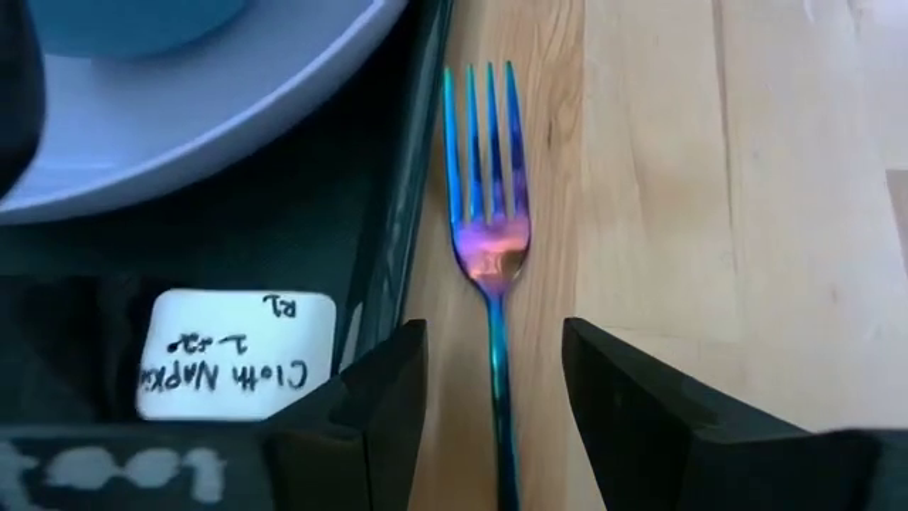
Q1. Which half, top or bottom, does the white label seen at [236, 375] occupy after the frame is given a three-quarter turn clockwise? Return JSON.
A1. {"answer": "bottom"}

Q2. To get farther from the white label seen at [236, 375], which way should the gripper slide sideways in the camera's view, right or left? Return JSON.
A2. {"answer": "right"}

